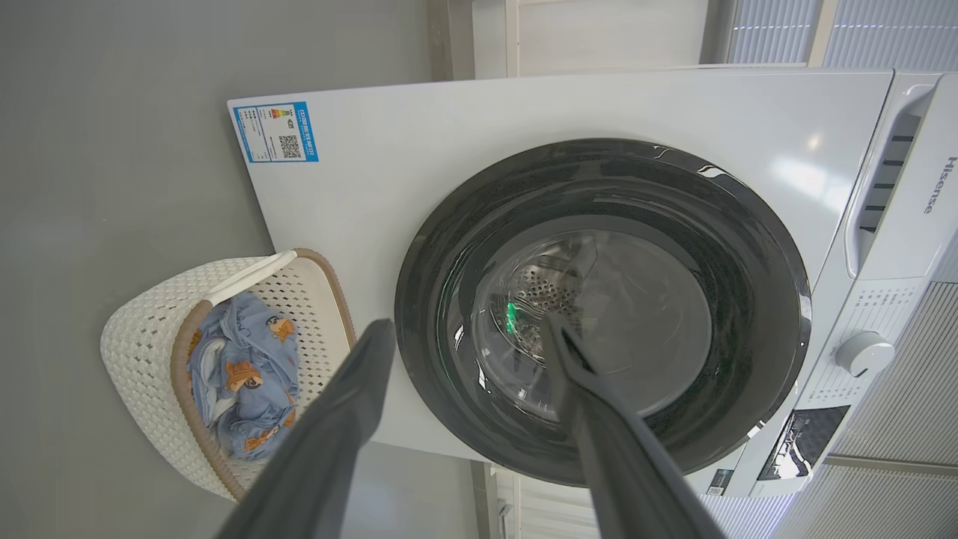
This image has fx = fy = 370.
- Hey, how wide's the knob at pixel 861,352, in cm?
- Probably around 4.8 cm.
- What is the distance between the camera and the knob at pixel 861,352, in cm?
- Depth: 37.1 cm.
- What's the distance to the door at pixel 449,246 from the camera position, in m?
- The camera is 0.398 m from the door at pixel 449,246.
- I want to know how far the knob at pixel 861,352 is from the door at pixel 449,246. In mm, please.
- My estimate is 450 mm.
